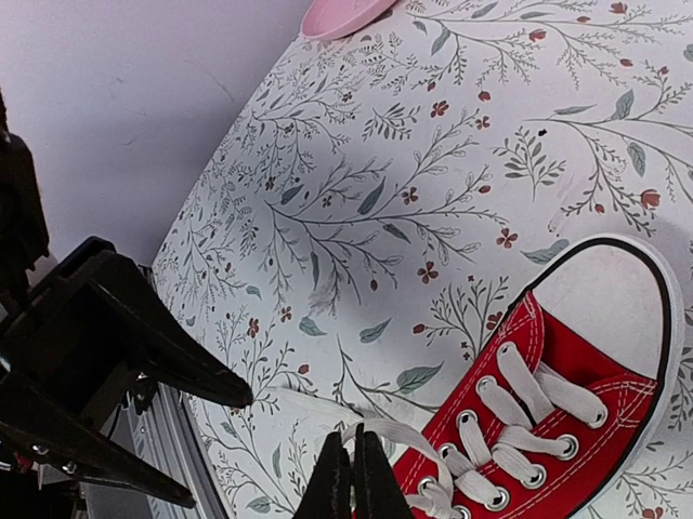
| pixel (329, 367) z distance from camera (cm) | 25.4 |
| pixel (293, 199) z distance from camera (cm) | 35.5 |
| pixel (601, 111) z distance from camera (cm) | 17.9 |
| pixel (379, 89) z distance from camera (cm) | 33.2 |
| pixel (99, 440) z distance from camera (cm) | 9.1 |
